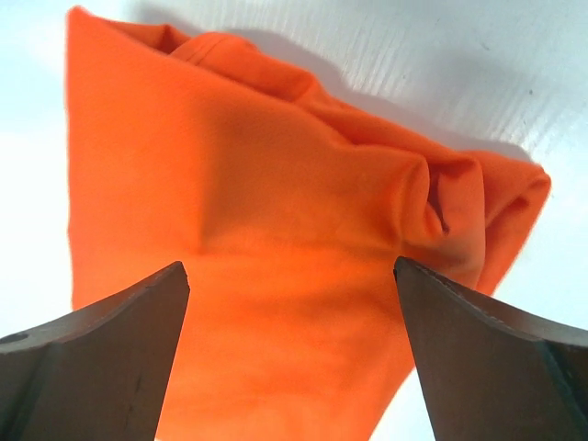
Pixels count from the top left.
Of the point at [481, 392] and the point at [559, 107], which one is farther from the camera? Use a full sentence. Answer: Of the point at [559, 107] and the point at [481, 392], the one with the larger depth is the point at [559, 107].
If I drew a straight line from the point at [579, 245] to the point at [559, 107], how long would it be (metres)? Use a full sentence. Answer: A string stretched from the point at [579, 245] to the point at [559, 107] would measure 0.069 meters.
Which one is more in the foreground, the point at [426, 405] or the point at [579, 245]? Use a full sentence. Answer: Of the point at [426, 405] and the point at [579, 245], the one in front from the camera's view is the point at [426, 405].
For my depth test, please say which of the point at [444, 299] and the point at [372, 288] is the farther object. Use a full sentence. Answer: In terms of distance to the camera, between the point at [444, 299] and the point at [372, 288] the larger belongs to the point at [372, 288].
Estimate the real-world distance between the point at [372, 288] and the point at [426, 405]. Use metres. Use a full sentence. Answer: Measured in 3D, the distance from the point at [372, 288] to the point at [426, 405] is 0.070 meters.
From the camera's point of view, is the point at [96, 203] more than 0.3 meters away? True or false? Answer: false
